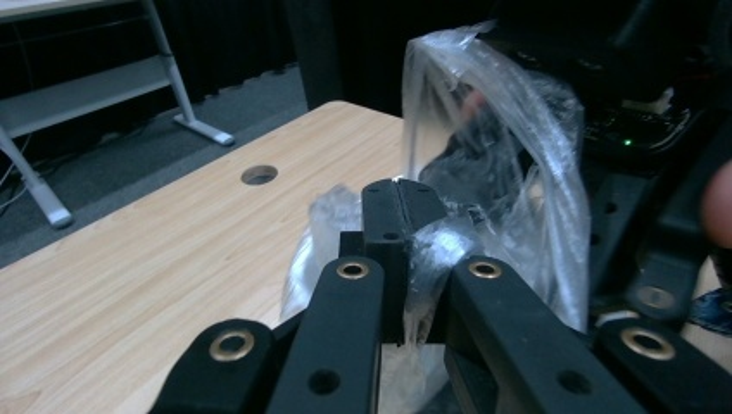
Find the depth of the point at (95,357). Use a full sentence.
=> From where the picture was taken, the point at (95,357) is about 12.1 in away.
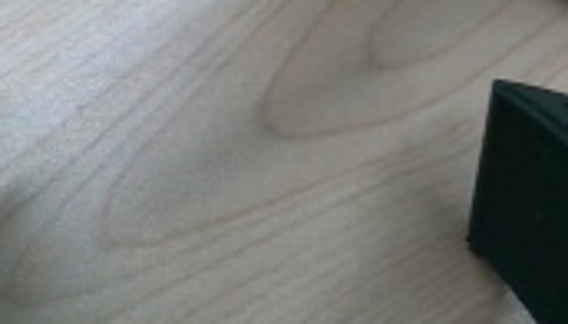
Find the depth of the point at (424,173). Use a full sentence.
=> From where the picture was taken, the point at (424,173) is about 4.5 in away.
